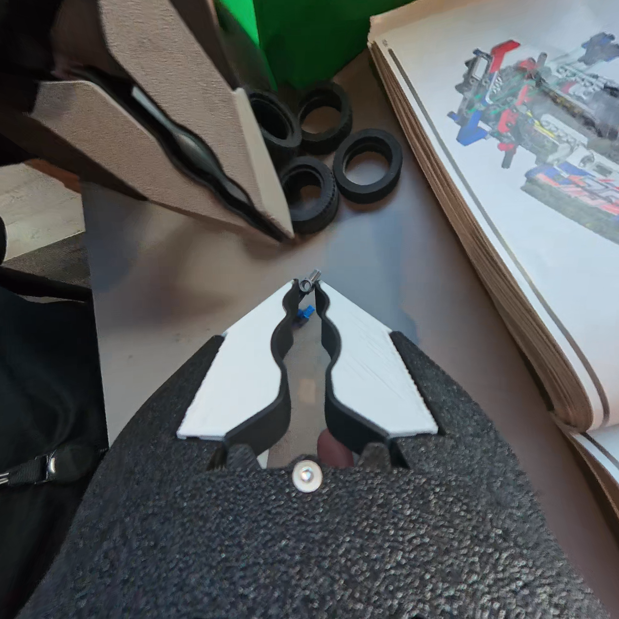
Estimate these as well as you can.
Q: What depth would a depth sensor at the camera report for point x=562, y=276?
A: Roughly 12 cm from the viewpoint.
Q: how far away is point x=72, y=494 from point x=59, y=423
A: ~6 cm
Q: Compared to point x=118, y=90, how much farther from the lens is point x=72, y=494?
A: Close to 11 cm.
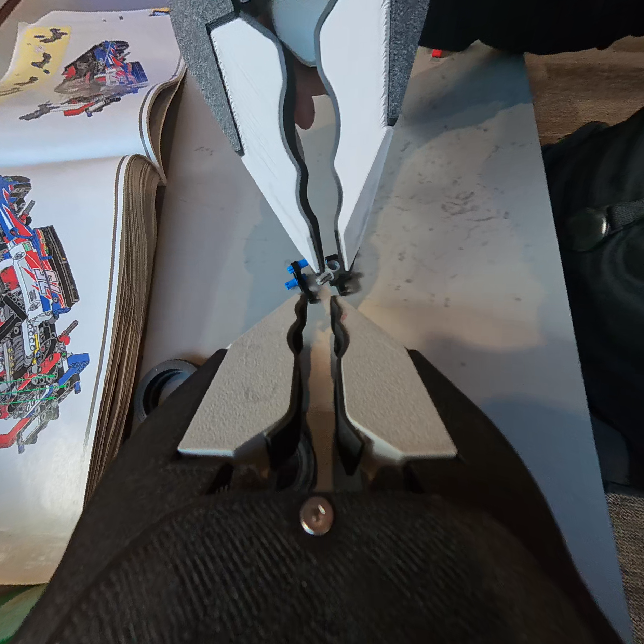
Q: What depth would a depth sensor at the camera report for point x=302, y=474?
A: Roughly 15 cm from the viewpoint.
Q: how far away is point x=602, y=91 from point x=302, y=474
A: ~186 cm
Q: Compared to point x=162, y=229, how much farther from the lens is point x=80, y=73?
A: Close to 7 cm.
